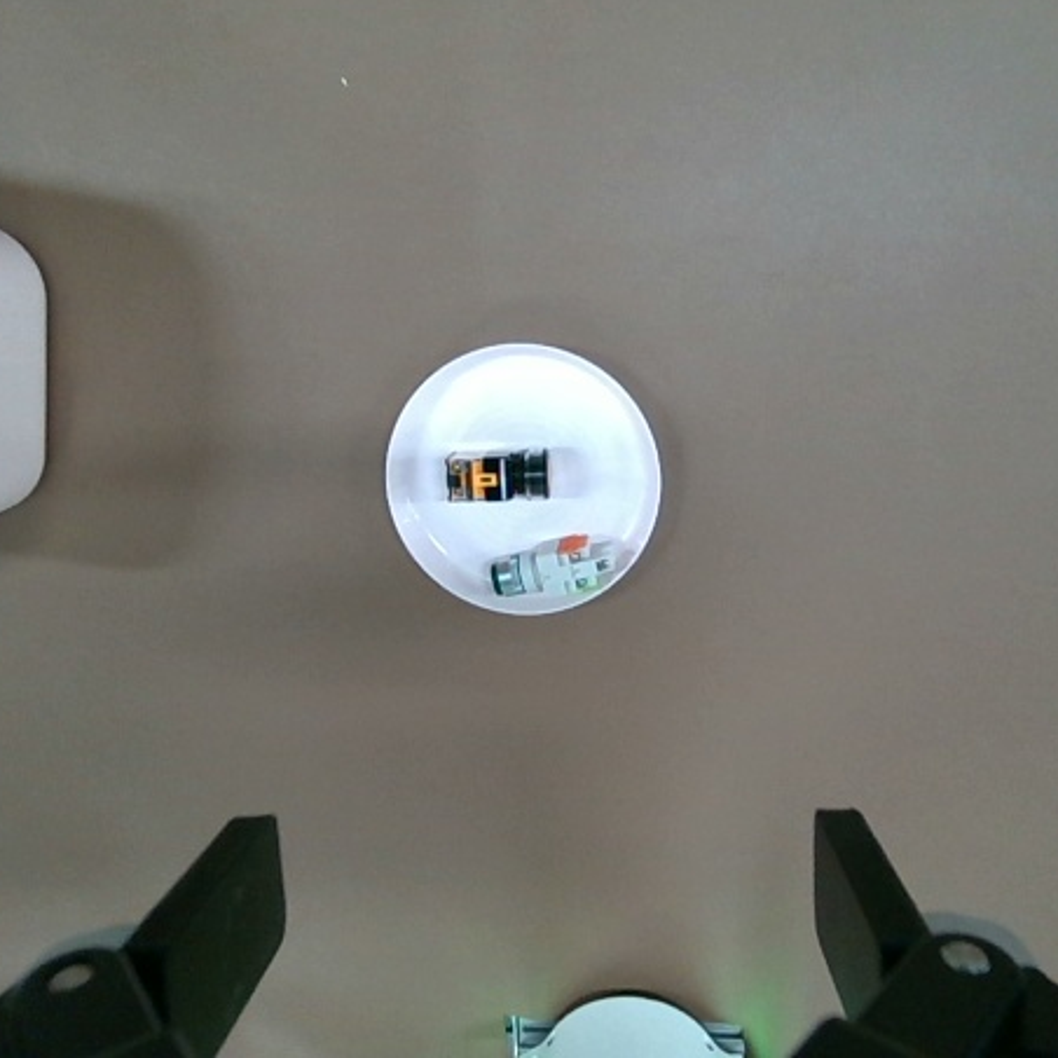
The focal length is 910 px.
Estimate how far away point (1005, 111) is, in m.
0.553
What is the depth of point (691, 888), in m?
0.683
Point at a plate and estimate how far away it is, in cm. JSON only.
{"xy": [511, 396], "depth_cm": 60.3}
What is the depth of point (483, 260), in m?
0.592
